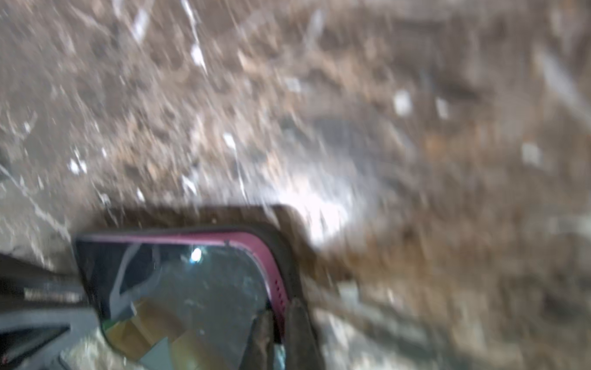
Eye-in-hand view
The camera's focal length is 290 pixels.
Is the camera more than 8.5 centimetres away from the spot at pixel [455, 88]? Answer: no
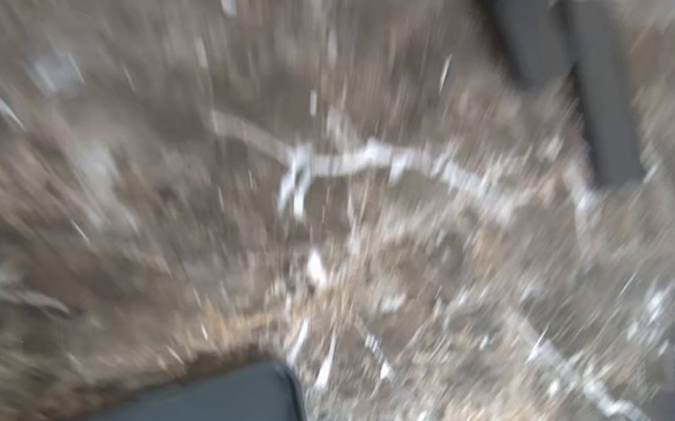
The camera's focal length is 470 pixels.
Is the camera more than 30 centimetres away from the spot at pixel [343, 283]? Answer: no
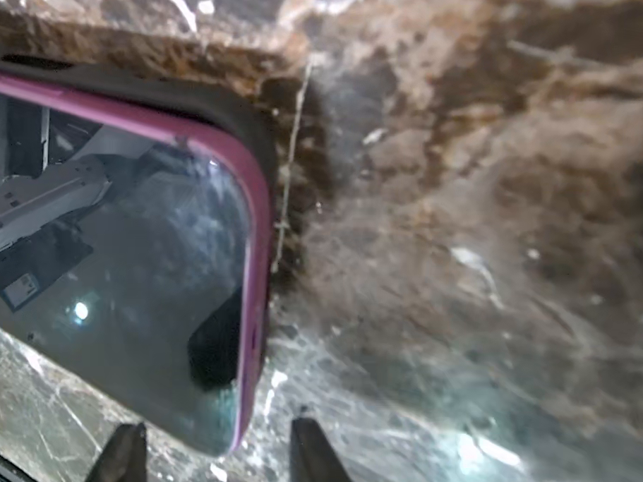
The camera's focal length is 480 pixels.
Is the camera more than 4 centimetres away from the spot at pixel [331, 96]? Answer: yes
